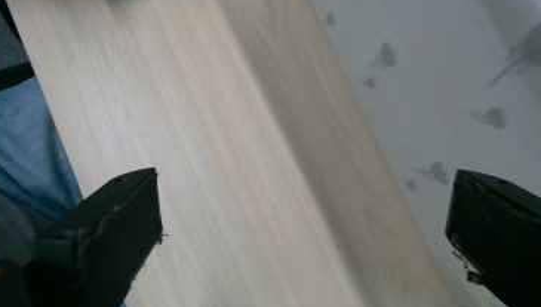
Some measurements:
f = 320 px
Check whether the distance from the camera to the spot at pixel (310, 86) is below 0.4 meters. Yes.
Which is the more faraway one, the spot at pixel (2, 77) or the spot at pixel (372, 162)? The spot at pixel (2, 77).
Compute the depth of the spot at pixel (271, 165) in camera coordinates. Use m. Approx. 0.315 meters.
Compute the depth of the spot at pixel (237, 292) in camera coordinates. Use m. Approx. 0.295 meters.
camera to the spot at pixel (119, 114) distance pls
Use m. Approx. 0.318 meters.
